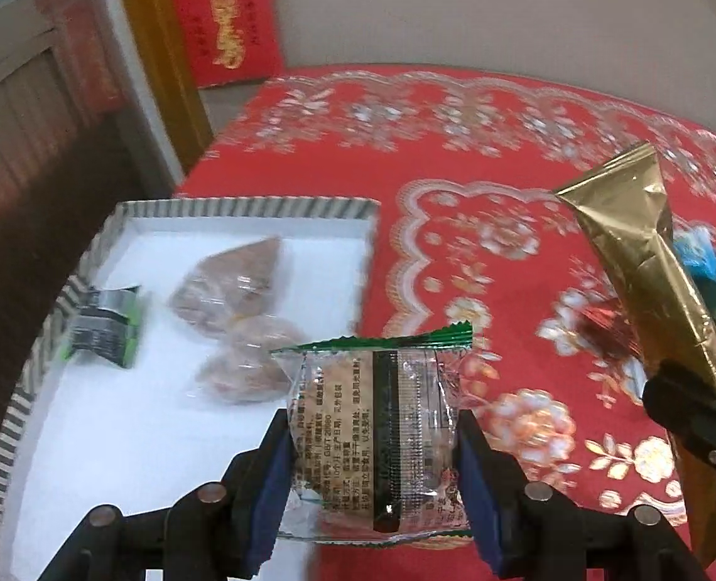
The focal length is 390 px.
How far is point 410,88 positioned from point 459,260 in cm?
31.1

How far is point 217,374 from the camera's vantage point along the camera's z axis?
0.192 meters

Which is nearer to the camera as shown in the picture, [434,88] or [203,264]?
[203,264]

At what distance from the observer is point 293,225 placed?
0.273 meters

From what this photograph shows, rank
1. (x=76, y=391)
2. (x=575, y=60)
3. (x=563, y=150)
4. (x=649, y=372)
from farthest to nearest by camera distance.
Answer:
(x=575, y=60)
(x=563, y=150)
(x=76, y=391)
(x=649, y=372)

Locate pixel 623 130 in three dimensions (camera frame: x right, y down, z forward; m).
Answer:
(0.352, -0.224, 0.397)

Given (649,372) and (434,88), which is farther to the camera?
(434,88)

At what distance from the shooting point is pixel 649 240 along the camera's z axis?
0.106 m

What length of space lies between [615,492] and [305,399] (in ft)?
0.611

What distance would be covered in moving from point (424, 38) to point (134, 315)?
531 millimetres

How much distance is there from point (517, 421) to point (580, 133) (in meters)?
0.375

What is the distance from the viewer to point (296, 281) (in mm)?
260

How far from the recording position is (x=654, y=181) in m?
0.110

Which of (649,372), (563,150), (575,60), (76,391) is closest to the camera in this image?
(649,372)

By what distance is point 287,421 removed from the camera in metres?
0.107

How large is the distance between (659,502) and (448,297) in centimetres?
19.4

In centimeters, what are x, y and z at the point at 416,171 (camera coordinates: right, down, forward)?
(5.2, -10.8, 33.5)

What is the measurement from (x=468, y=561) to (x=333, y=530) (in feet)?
0.333

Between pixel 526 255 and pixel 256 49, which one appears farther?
pixel 256 49

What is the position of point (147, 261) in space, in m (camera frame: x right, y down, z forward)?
(-0.173, -0.026, 0.285)

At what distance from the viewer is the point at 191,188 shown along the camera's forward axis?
35.1 cm

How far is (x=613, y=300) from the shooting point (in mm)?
212

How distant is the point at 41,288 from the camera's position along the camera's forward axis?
374mm
